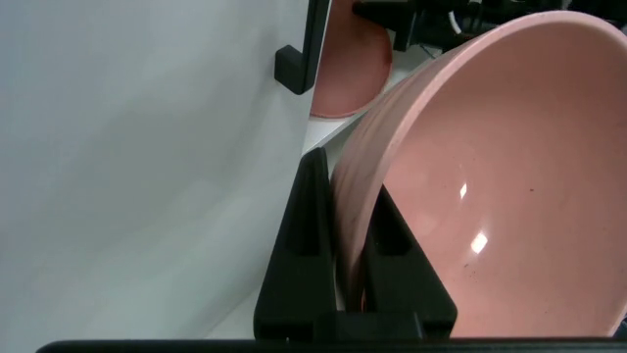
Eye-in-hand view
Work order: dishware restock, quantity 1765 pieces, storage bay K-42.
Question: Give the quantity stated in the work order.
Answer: The work order states a quantity of 1765 pieces.

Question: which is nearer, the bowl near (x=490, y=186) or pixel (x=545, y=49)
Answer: That's pixel (x=545, y=49).

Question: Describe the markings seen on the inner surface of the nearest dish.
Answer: Its smooth, glossy pink surface shows bright white glints of reflected light and a few tiny dark specks.

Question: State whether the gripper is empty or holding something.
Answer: Holding something

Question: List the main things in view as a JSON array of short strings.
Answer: ["large pink dish", "second pink dish", "black gripper fingers", "pale grey panel", "black handle-like bar"]

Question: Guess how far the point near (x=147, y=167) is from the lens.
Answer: The point near (x=147, y=167) sits about 15.3 centimetres away.

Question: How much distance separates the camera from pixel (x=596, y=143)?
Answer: Roughly 13.1 centimetres.

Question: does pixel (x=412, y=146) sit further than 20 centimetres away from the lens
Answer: No.

